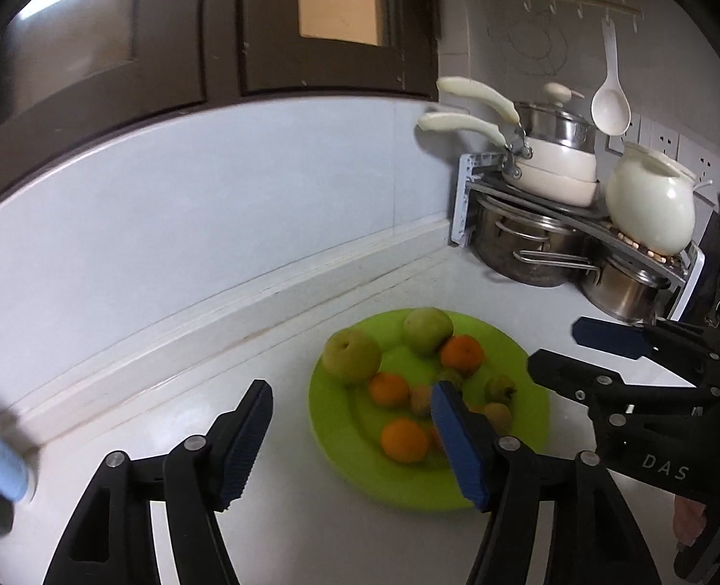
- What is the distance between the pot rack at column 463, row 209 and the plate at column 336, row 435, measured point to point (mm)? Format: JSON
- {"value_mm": 406}
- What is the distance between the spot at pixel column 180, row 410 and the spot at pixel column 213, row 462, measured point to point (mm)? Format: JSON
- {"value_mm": 235}
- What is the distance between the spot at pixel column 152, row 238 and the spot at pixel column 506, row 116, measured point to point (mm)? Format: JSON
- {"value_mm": 461}
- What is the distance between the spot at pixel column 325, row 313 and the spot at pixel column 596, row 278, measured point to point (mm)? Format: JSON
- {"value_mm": 413}
